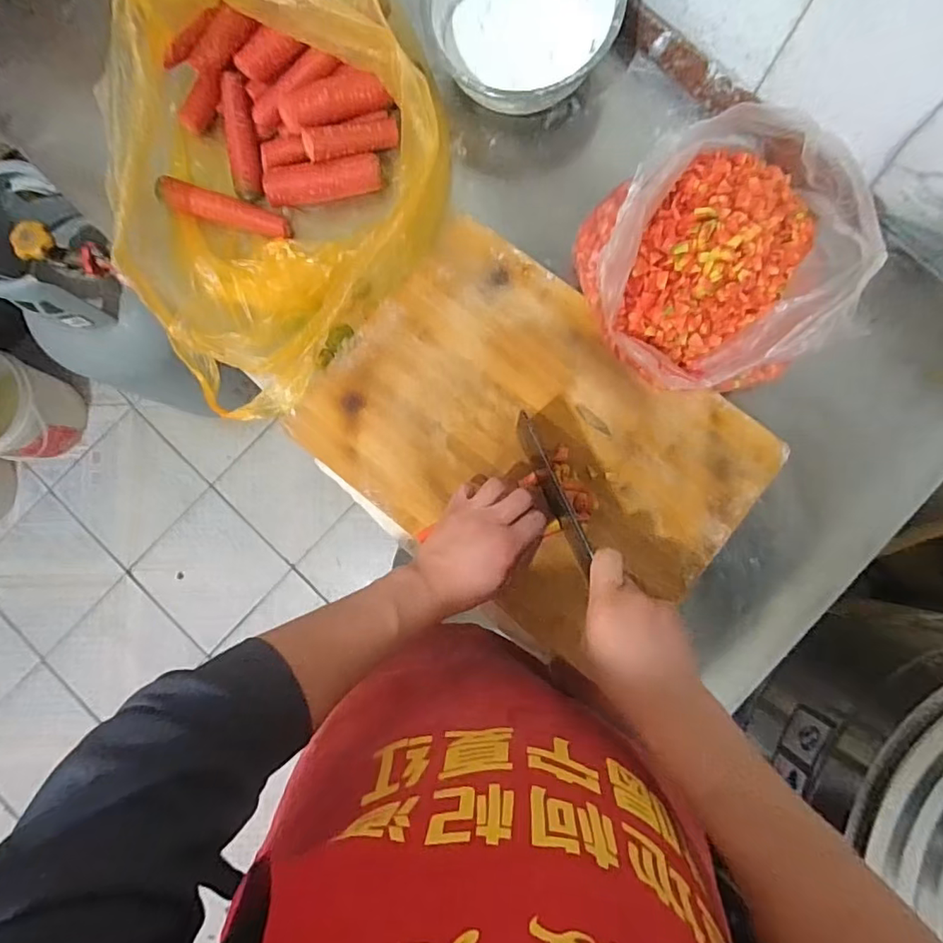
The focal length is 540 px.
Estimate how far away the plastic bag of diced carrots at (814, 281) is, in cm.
51.4
